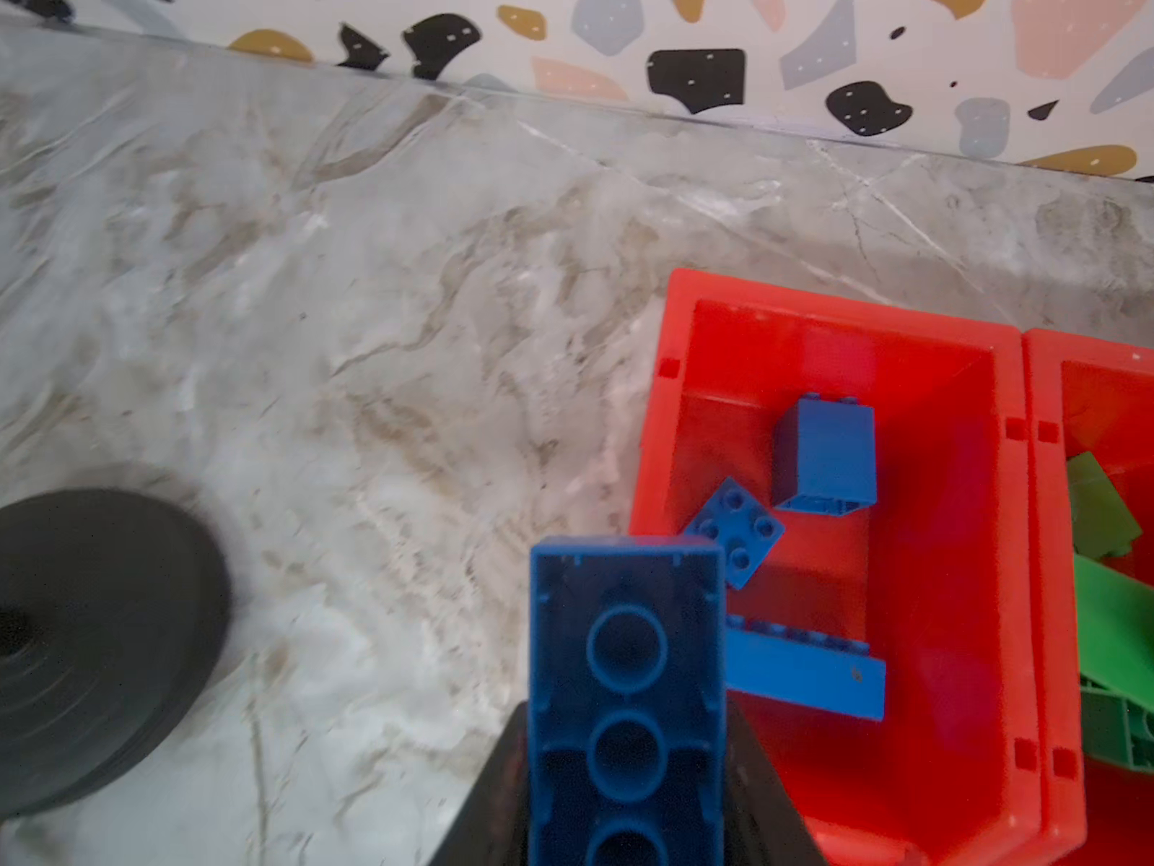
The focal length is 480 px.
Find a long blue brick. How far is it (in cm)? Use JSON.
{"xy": [626, 644], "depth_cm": 7.7}
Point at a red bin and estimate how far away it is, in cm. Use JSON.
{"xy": [821, 306], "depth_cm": 16.1}
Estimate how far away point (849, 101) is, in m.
0.279
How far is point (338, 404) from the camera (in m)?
0.231
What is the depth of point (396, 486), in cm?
22.3
